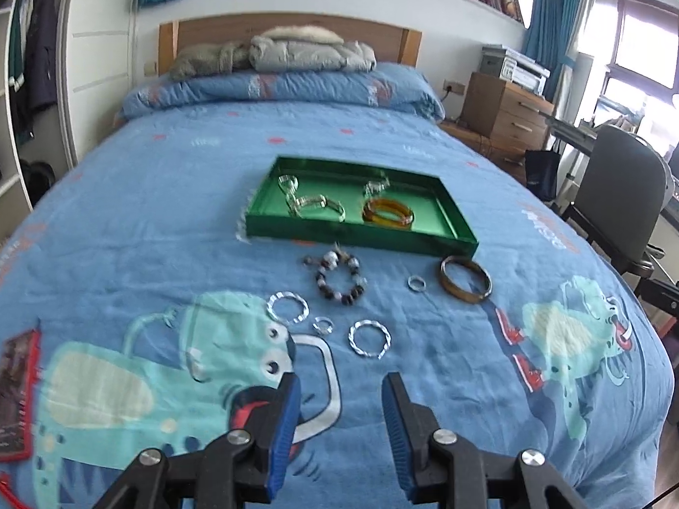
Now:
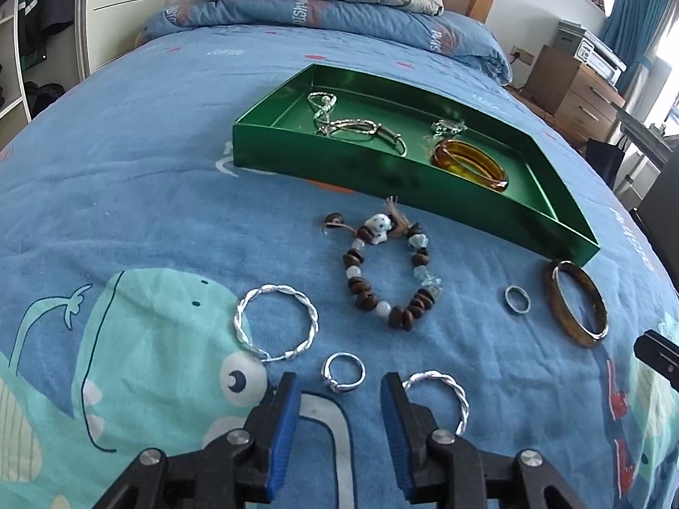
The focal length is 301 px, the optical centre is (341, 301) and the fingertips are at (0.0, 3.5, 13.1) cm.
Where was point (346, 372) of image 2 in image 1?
[324, 325]
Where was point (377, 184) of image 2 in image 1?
[329, 236]
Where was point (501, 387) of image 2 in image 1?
[407, 325]
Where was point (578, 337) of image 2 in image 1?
[465, 298]
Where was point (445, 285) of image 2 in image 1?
[370, 282]
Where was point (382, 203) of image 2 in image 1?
[332, 246]
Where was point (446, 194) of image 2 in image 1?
[370, 235]
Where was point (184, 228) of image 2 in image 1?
[230, 272]
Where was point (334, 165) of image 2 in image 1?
[303, 230]
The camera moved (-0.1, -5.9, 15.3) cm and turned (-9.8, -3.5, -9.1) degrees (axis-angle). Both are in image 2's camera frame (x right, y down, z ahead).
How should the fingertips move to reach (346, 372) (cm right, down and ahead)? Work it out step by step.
Match in image 1: (324, 325)
Lens distortion: small
Without the rotation = (324, 325) rotated by (9.8, 3.5, 9.1) degrees = (343, 272)
Parallax in y = 272 - 372 = -100 px
Pixels from centre = 272 - 301 = -29 px
Depth = (focal length · move down - pixels from centre · move ahead) / parallax = (301 · (-5.9) - (-29) · 15.3) / (-100) = (-1775.9 - (-443.7)) / (-100) = -1332.2 / (-100) = 13.3 cm
Right of the camera = (x - centre x) · depth / focal length = (346 - 341) · 13.3 / 301 = 0.2 cm
Down from the camera = (y - centre y) · depth / focal length = (372 - 301) · 13.3 / 301 = 3.1 cm
From the fingertips = (right, down, depth) - fingertips = (0.2, 3.1, 13.3) - (0.0, 3.5, 13.1) = (0.2, -0.4, 0.2) cm
Is that point where the fingertips would close? yes
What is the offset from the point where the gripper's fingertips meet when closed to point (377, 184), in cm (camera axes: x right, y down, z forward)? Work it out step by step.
Match in image 1: (329, 236)
Lens distortion: too large to triangulate
Depth by eye ≈ 18.8 cm
Right of the camera ≈ 2.3 cm
Down from the camera ≈ -7.7 cm
From the fingertips = (right, down, depth) - fingertips = (2.3, -7.7, 18.8) - (0.0, 3.5, 13.1) = (2.3, -11.2, 5.7) cm
Is that point where the fingertips would close? no
